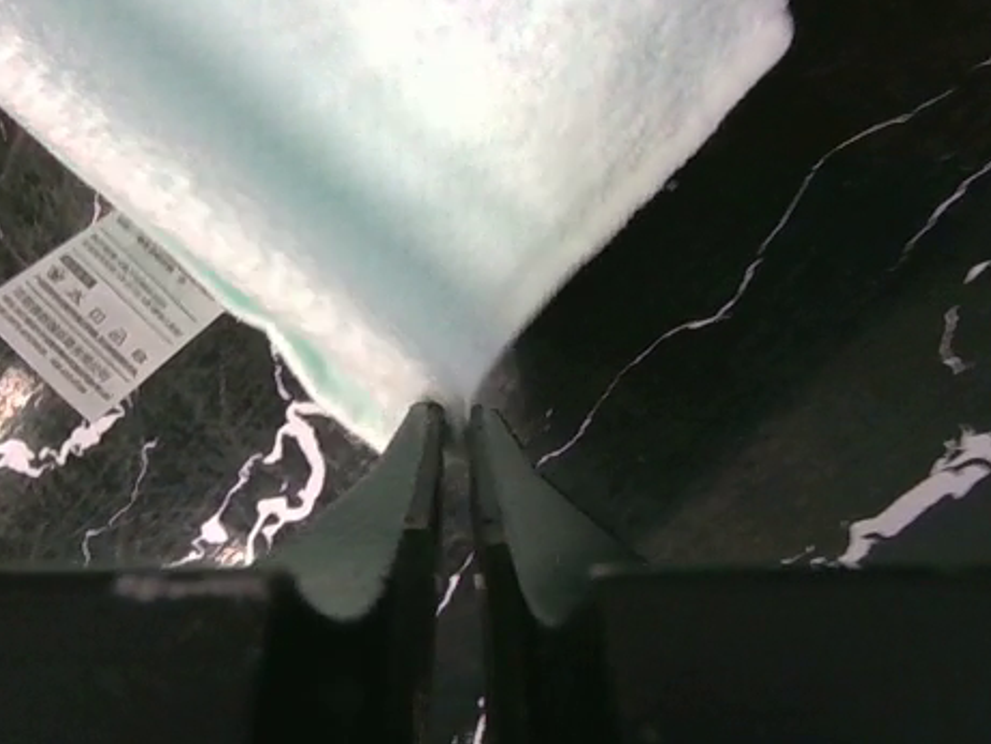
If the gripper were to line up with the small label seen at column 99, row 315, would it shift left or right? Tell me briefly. Pretty sure it's left.
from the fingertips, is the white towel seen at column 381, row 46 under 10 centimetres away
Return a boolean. True
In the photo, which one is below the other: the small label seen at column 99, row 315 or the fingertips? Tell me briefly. The fingertips appear below the small label seen at column 99, row 315 in the photo.
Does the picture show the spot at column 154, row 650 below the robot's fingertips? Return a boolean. True.
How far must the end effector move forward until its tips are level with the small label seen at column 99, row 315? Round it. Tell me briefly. 5 centimetres forward.
